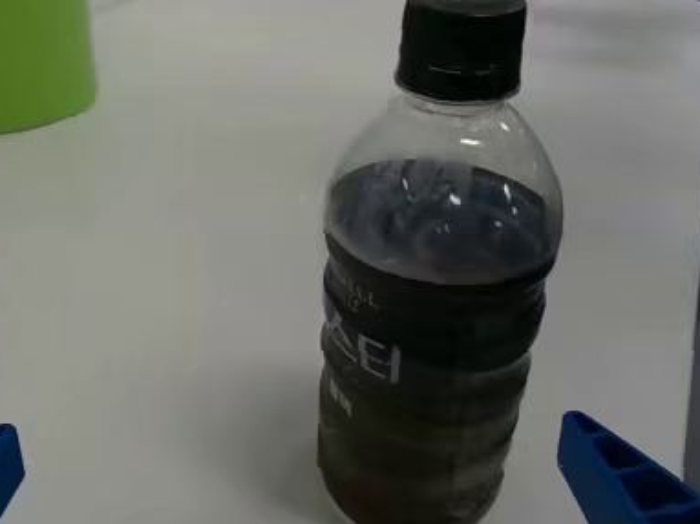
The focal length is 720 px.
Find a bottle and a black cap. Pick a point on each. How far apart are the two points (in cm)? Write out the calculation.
Bottle: pixel (441, 243), depth ≈ 18.6 cm
Black cap: pixel (446, 41), depth ≈ 17.2 cm
Difference across the image ≈ 4.9 cm
Depth difference = 18.6 - 17.2 = 1.4 cm
Distance = sqrt(difference across the image^2 + depth difference^2) = sqrt(4.9^2 + 1.4^2) = 5.1 cm
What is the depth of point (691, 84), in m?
0.635
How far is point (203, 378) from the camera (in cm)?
32.4
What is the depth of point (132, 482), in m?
0.277
